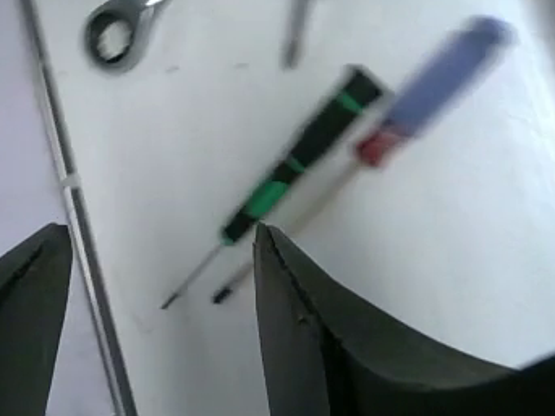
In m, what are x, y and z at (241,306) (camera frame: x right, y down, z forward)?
(-0.017, 0.046, 0.301)

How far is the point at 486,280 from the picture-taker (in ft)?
0.894

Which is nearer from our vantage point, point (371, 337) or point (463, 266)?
point (371, 337)

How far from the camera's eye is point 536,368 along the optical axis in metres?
0.041

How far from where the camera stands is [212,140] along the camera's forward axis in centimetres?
29.5

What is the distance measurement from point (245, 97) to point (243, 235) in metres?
0.063

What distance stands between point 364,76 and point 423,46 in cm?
2.7

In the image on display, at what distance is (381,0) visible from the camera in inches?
10.60

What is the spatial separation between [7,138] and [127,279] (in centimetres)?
10.0

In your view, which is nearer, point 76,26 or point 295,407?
point 295,407

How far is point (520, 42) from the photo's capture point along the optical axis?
0.848 ft

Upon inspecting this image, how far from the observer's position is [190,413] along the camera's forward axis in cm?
31.5

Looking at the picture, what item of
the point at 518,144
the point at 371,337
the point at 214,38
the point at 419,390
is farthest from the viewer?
the point at 214,38

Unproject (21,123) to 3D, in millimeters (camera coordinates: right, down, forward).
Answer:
(-135, -44, 319)

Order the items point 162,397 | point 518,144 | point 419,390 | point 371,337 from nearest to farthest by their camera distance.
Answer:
point 419,390 < point 371,337 < point 518,144 < point 162,397

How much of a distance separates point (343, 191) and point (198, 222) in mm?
71

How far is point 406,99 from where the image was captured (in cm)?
26.3

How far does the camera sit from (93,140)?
0.312m

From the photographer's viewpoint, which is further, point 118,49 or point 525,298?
point 118,49

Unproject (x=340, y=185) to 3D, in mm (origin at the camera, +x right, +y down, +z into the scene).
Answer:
(27, -10, 282)

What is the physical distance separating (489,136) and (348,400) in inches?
8.55

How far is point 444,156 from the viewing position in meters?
0.271

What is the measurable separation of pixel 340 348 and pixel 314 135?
0.639 ft
